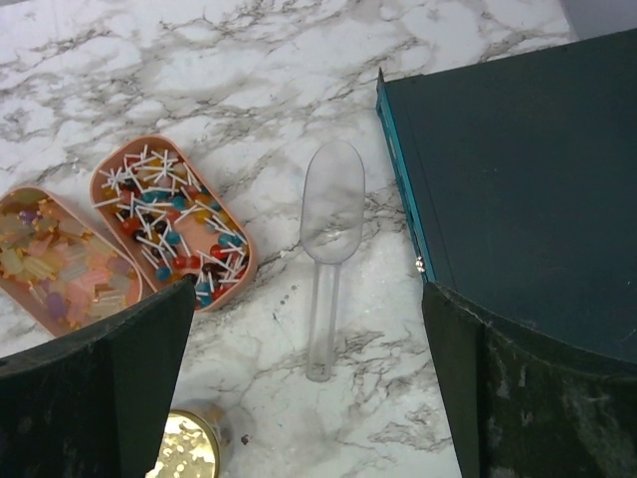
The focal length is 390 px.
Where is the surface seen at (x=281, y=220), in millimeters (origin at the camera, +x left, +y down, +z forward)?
(43, -23, 420)

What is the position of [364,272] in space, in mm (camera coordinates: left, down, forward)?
(-45, 32, 405)

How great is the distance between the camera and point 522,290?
0.350 meters

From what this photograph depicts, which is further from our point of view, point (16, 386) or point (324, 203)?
point (324, 203)

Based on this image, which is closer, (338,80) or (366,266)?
(366,266)

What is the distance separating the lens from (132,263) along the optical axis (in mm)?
375

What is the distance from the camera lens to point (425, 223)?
14.43 inches

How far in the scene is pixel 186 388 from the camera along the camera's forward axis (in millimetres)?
393

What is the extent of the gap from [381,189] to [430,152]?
0.218 feet

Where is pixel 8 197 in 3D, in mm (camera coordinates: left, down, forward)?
(320, -45, 394)

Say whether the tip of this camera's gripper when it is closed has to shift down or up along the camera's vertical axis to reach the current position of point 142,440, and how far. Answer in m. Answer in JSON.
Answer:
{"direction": "down", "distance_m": 0.036}

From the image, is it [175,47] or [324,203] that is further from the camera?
[175,47]

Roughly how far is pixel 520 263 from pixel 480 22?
11.48 inches

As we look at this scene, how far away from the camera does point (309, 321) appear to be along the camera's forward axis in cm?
39.9

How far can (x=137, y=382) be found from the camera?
0.346 ft

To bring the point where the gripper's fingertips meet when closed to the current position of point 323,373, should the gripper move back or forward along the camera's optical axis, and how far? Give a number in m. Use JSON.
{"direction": "forward", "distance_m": 0.231}

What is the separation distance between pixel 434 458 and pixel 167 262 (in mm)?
326

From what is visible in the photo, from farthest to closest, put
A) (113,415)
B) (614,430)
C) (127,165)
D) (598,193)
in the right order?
(127,165) → (598,193) → (113,415) → (614,430)

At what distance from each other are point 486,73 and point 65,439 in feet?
1.422

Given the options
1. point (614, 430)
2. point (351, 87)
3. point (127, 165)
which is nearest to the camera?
point (614, 430)

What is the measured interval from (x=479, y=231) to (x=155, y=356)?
12.47 inches

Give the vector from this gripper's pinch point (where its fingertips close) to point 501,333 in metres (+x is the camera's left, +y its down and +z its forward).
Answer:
(-0.049, 0.002, -0.056)

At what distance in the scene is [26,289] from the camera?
1.271ft

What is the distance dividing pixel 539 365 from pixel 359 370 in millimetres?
333

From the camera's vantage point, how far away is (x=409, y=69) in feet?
1.456

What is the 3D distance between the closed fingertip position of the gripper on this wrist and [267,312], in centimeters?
26.4

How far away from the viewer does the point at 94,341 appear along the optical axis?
9.0 cm
